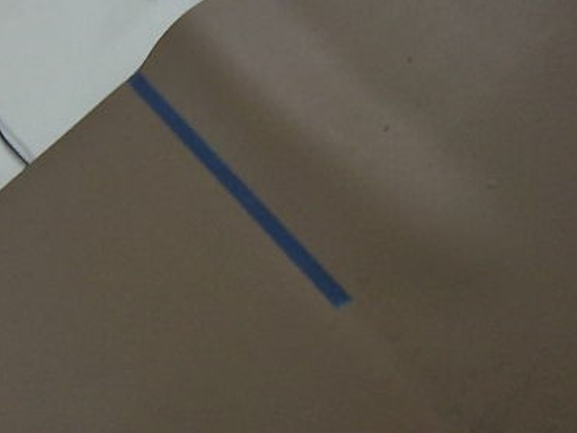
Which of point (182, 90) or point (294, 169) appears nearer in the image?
point (294, 169)

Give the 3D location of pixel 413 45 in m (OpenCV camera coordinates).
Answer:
(0.072, -0.099, 0.425)

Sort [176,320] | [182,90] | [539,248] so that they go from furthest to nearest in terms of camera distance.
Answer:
[182,90]
[176,320]
[539,248]

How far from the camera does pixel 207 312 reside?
402 millimetres

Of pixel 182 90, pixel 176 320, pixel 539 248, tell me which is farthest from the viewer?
pixel 182 90

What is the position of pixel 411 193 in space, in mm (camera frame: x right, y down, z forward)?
(67, -12, 396)

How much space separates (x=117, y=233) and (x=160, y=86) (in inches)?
3.79

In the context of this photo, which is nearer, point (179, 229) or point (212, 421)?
point (212, 421)

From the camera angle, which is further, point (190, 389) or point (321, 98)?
point (321, 98)

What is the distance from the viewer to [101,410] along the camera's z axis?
0.397 meters

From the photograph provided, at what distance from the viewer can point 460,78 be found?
41.1 cm

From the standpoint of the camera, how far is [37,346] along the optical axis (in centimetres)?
41.8

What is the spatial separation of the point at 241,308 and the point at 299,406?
0.203 ft

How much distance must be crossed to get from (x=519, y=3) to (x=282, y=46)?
138 millimetres

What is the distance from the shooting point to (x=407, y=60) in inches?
16.64

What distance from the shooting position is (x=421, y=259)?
0.384 metres

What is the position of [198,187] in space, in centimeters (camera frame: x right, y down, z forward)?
(-5.2, -1.7, 42.8)

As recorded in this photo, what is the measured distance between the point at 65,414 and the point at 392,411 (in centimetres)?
17.8

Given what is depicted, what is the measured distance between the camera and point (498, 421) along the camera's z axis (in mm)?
350

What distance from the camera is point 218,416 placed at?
1.249 ft

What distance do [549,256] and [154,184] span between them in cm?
22.5

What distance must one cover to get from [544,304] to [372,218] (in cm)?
9.8

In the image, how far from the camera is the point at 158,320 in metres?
0.407
